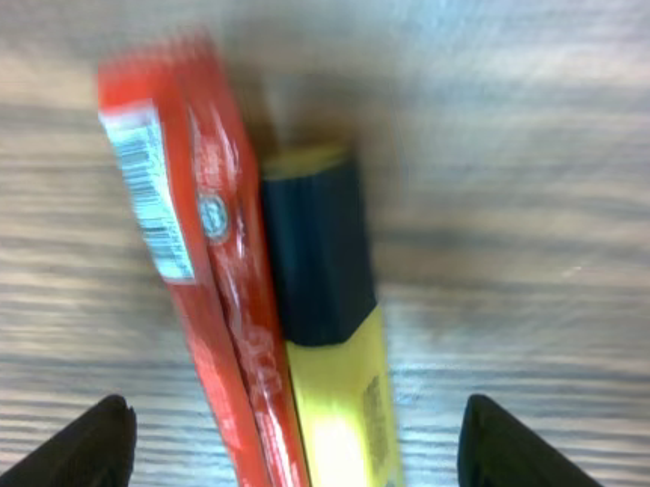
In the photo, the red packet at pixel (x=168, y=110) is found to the left of the gripper.
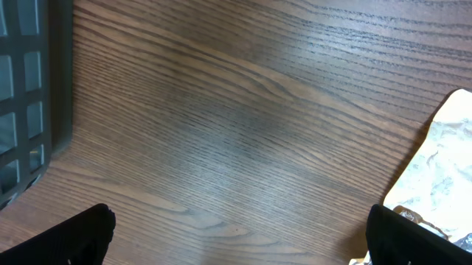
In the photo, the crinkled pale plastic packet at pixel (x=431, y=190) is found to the right of the gripper.
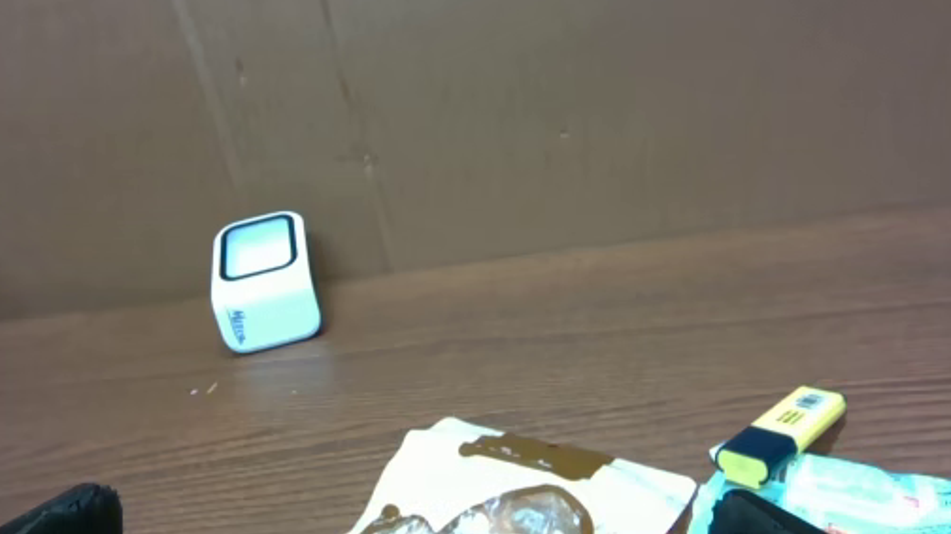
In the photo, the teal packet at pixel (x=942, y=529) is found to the right of the gripper.
